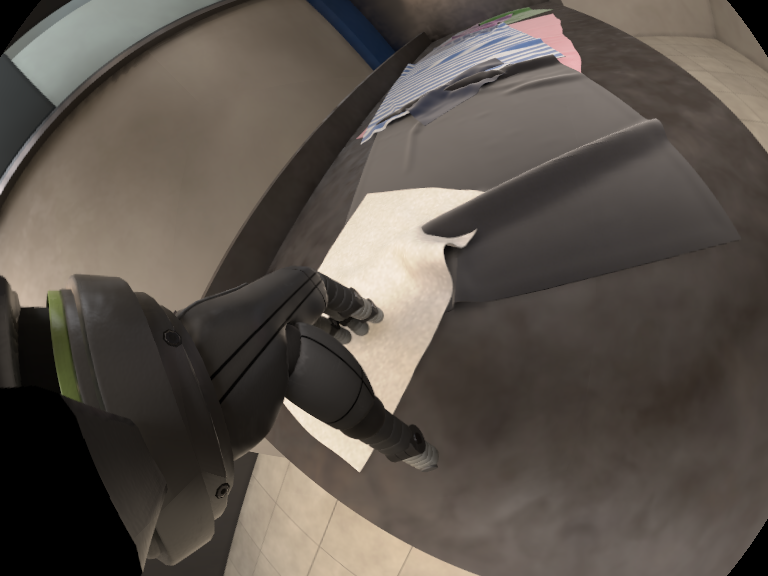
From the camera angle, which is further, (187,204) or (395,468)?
(187,204)

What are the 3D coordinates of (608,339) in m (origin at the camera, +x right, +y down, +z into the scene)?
(0.119, 0.027, 0.107)

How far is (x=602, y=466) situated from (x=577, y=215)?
15.7 cm

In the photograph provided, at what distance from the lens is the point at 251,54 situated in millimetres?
620

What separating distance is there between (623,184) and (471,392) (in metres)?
0.186

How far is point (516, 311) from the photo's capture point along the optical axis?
152 mm

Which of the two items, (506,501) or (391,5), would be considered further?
(391,5)

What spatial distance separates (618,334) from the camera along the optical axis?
10.4 cm

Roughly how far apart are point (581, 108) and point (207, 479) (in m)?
0.368

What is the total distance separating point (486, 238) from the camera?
0.193 meters

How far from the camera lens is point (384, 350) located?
0.656ft

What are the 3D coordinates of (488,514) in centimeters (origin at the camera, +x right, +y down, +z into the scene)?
(5.4, 11.7, 9.8)

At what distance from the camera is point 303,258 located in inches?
14.84

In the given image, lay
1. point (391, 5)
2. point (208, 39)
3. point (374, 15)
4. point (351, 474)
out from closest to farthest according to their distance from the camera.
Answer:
point (351, 474) < point (208, 39) < point (391, 5) < point (374, 15)

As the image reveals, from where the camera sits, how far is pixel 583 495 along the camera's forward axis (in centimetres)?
7.5

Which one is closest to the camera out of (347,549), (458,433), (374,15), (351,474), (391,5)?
(458,433)

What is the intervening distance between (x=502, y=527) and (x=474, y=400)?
0.252 ft

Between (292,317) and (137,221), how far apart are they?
0.705m

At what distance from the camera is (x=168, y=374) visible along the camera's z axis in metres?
0.032

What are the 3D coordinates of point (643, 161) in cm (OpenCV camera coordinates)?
(20.5, -10.0, 12.5)

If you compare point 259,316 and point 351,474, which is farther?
point 351,474

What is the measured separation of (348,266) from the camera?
28.7 cm
